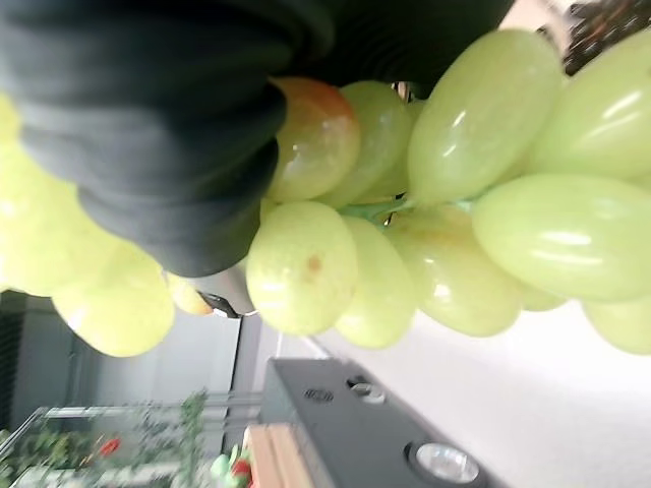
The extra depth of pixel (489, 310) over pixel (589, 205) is 3 cm.
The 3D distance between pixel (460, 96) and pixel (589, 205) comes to 4 cm.
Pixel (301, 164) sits 8 cm from the camera.
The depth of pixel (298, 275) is 7 cm.
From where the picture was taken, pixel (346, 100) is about 8 cm away.
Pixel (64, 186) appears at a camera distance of 8 cm.
